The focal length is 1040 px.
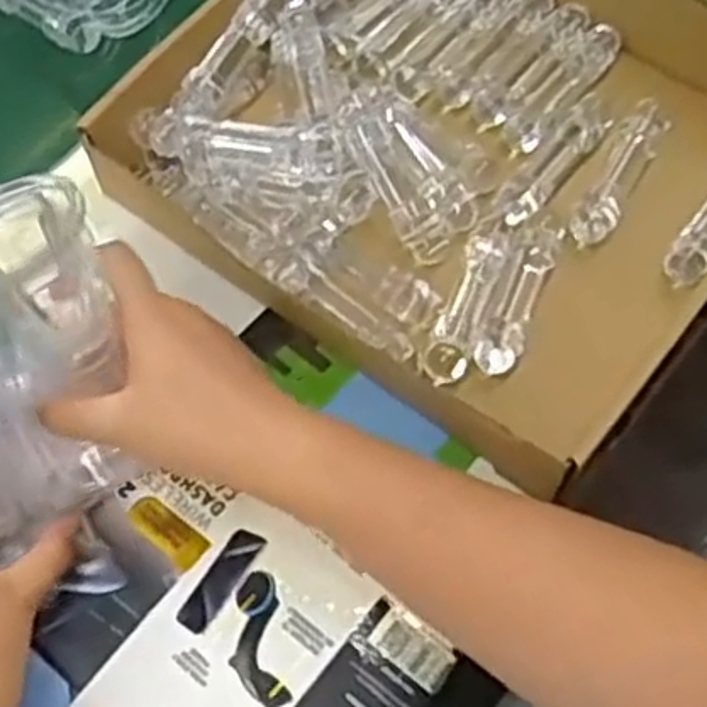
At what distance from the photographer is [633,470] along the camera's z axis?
3.154 ft

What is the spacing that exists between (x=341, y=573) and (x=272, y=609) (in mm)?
36

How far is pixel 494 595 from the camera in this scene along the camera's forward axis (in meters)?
0.41

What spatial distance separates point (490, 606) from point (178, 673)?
0.15m

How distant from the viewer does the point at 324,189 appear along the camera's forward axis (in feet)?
1.82

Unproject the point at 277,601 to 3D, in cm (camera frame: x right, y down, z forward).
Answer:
(-3.6, 11.4, 48.0)

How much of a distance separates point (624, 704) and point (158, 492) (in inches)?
9.12

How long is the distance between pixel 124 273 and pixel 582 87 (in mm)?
293

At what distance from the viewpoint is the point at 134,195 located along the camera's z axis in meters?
0.54

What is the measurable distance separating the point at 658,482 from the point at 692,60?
0.47 metres

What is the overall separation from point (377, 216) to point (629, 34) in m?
0.19

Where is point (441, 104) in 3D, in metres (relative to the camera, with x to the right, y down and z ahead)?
(0.050, -0.145, 0.605)

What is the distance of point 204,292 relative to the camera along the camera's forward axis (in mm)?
569

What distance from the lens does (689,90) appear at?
602 millimetres

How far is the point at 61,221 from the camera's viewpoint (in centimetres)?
42.5

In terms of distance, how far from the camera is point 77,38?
1.953 feet

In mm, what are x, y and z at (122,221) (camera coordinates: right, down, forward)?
(-129, -74, 574)

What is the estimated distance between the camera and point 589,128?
593mm
